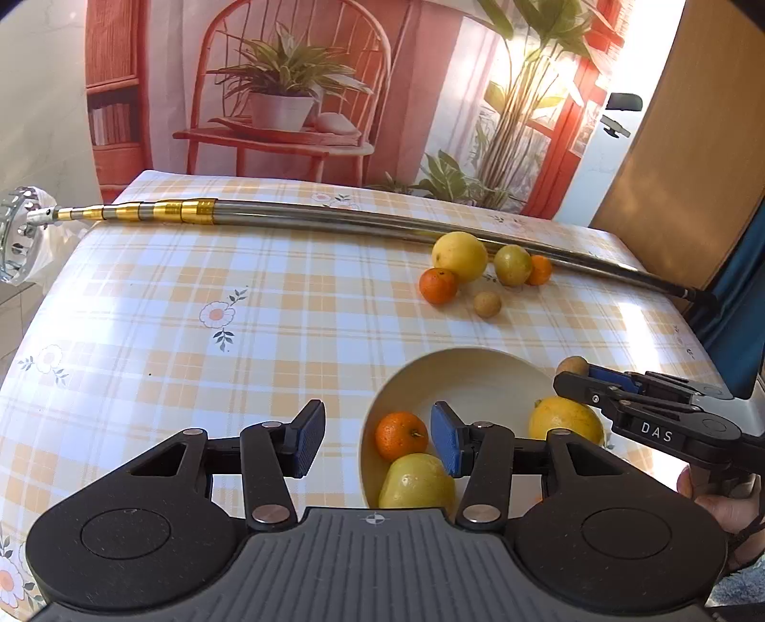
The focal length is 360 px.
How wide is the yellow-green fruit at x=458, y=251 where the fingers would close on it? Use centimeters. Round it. Probably around 6 cm.
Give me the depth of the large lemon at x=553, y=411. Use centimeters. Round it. Somewhere near 23 cm.
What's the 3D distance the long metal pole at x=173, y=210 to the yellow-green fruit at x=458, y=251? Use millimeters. Around 320 mm, point to point.
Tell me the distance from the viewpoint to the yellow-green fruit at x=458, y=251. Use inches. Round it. Close to 14 in.
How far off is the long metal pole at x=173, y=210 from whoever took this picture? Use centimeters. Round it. 35 cm or so.
